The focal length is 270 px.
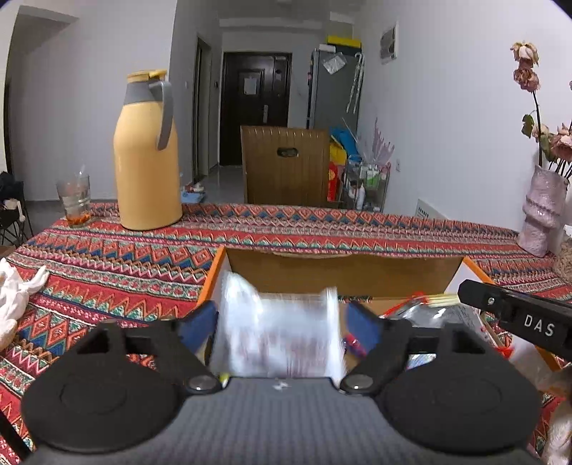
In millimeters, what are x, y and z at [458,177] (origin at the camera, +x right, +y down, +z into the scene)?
(855, -300, 1069)

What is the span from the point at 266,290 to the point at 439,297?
0.21 m

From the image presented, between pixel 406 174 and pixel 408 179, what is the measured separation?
0.139 ft

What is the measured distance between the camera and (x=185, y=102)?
2.69 meters

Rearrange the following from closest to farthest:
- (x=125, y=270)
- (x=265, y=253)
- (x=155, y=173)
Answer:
(x=265, y=253) → (x=125, y=270) → (x=155, y=173)

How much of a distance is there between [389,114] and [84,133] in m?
3.09

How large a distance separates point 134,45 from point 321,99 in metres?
2.12

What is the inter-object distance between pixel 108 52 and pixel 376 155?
293.8 cm

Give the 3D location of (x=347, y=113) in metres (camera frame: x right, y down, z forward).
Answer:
(0.738, -1.404, 2.708)

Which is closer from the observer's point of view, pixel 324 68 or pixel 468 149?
pixel 468 149

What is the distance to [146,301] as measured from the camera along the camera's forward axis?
0.30 m

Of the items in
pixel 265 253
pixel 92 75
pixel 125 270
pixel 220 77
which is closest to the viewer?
pixel 265 253

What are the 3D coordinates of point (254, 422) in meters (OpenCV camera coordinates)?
(-0.006, 0.038, 0.045)

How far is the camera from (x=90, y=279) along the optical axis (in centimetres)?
32.0

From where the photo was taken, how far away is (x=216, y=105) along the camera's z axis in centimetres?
407.8

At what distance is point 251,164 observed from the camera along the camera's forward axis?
3.465 ft

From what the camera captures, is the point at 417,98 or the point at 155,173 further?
the point at 417,98

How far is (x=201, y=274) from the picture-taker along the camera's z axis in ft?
1.20

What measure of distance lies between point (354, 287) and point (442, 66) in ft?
4.90

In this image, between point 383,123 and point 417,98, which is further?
point 383,123

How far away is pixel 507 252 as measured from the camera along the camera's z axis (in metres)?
0.49

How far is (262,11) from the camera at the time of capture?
3030 millimetres

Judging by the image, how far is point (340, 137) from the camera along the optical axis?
2484 millimetres
